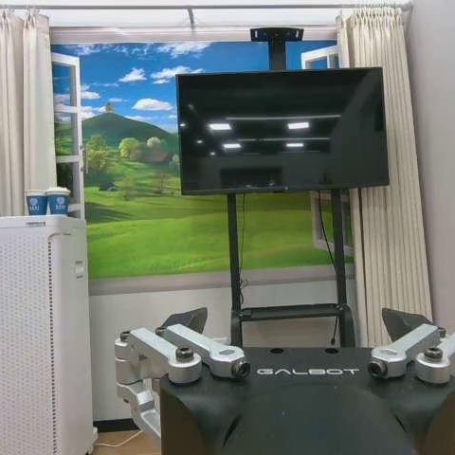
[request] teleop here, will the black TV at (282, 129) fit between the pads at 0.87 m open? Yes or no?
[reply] Yes
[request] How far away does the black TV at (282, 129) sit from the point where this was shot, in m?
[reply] Somewhere near 1.71 m.
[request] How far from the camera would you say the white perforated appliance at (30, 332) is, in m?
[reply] Its depth is about 1.38 m.
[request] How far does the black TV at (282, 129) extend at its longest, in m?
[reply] Estimated 0.95 m.
